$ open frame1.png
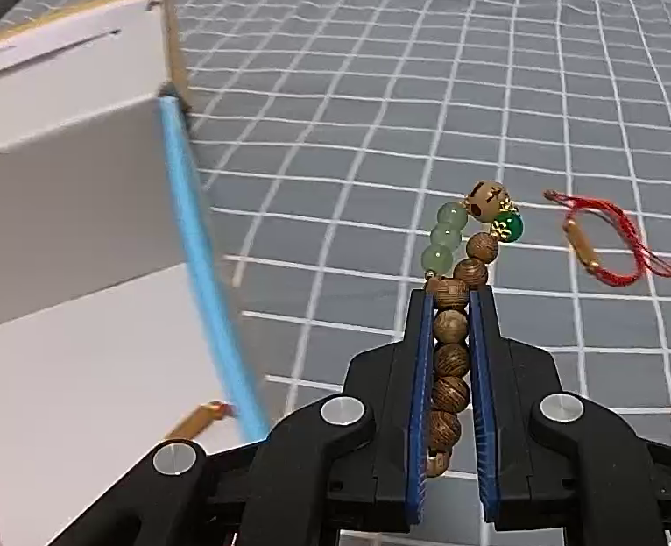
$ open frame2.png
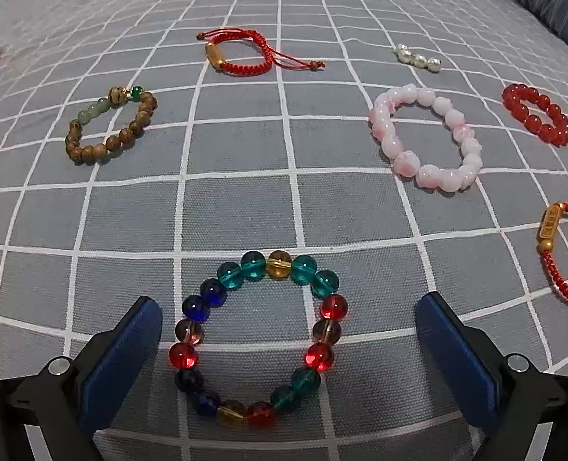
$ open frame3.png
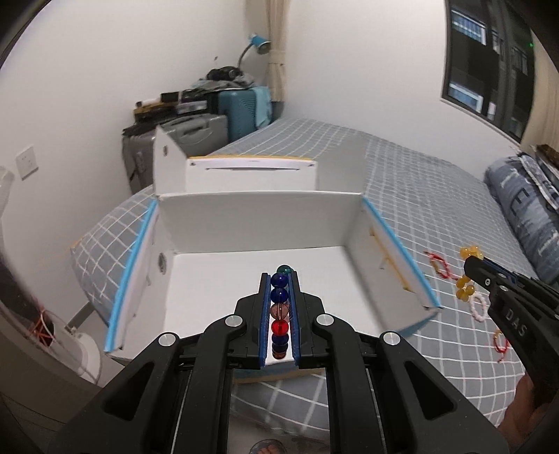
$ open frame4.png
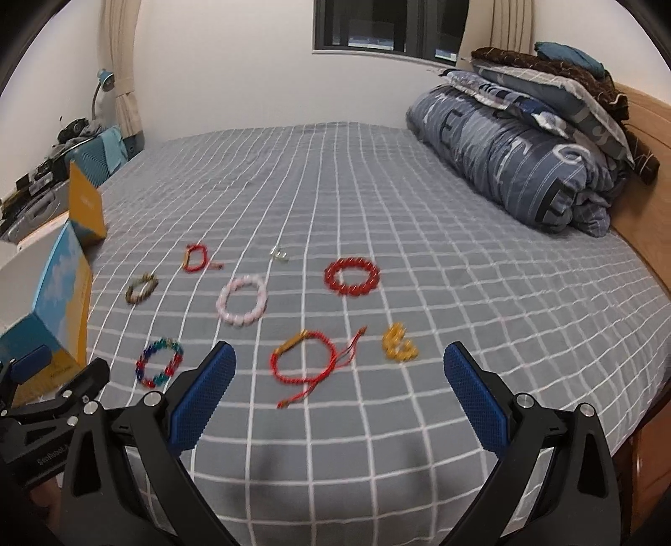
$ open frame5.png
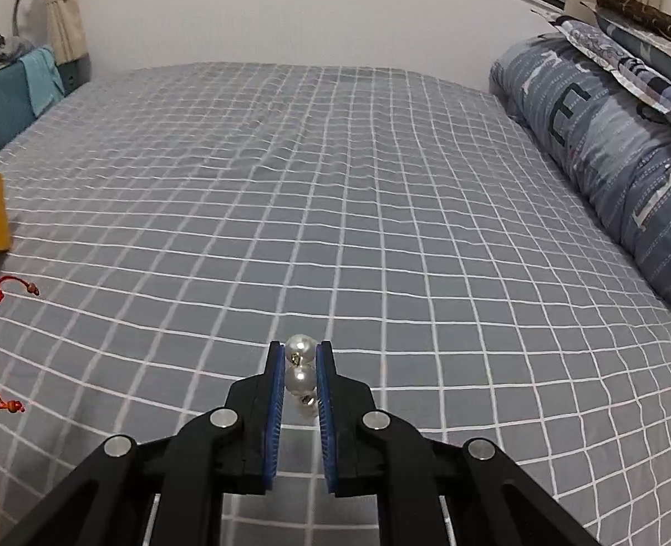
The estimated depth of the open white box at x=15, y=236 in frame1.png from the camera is 27 cm.
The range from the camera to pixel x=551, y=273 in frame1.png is 30 cm.
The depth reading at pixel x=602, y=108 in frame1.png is 40 cm.
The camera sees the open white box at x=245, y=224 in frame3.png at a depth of 34 cm.
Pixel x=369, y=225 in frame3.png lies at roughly 33 cm from the camera.
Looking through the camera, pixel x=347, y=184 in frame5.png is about 52 cm away.
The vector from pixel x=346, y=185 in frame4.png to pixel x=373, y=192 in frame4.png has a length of 8 cm.
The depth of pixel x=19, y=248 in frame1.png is 28 cm.
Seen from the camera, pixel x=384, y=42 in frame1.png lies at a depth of 50 cm.
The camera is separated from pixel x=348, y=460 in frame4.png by 17 cm.
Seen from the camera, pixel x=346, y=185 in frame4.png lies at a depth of 65 cm.
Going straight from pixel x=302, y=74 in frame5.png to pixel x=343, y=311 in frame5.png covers 82 cm.
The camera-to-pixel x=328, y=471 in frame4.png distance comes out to 16 cm.
